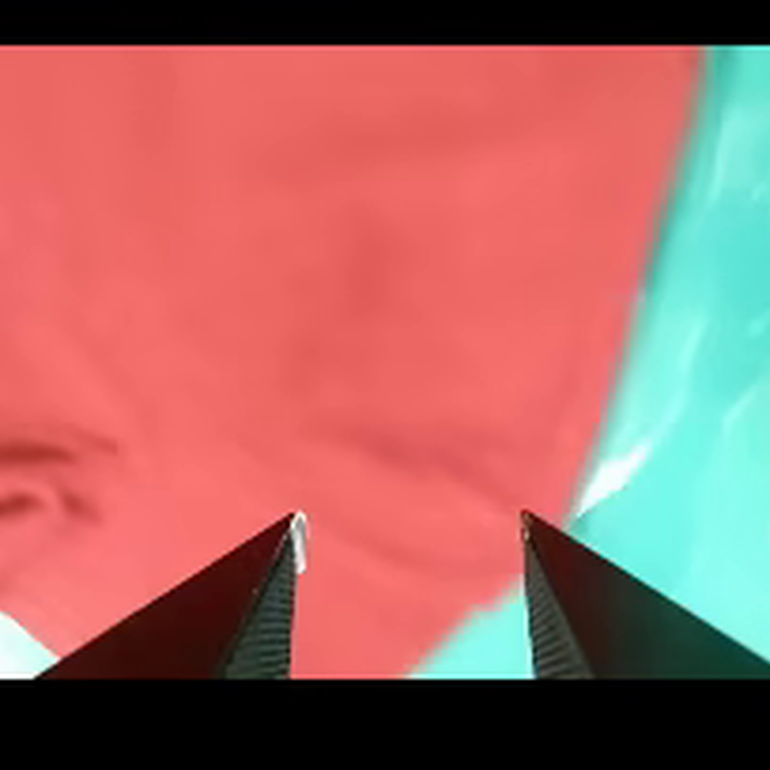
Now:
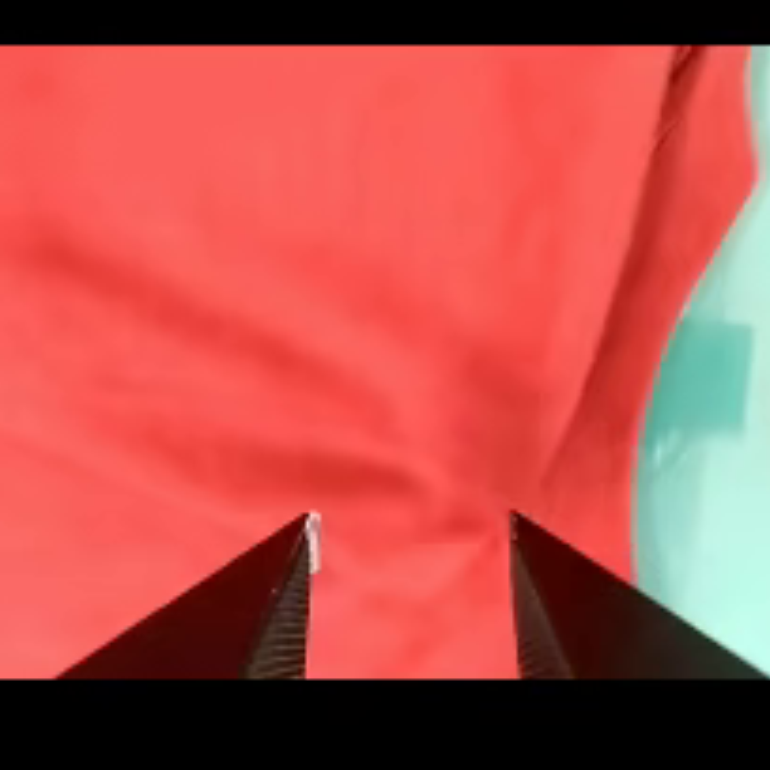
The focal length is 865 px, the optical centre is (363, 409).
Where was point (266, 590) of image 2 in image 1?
on the gripper
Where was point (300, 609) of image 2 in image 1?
on the gripper
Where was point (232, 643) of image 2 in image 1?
on the gripper
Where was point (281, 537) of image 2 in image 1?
on the gripper
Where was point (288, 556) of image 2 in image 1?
on the gripper
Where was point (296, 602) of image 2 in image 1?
on the gripper
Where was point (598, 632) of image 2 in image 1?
on the gripper
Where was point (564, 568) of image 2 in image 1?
on the gripper
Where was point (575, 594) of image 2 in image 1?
on the gripper
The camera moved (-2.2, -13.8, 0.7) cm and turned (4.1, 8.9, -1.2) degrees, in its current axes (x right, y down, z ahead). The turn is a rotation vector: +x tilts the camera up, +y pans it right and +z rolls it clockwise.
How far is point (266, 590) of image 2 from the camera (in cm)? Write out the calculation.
In image 1: it moves with the camera, so can't triangulate
Estimated depth ~ 13.2 cm
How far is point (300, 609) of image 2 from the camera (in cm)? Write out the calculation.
In image 1: it moves with the camera, so can't triangulate
Estimated depth ~ 15.1 cm
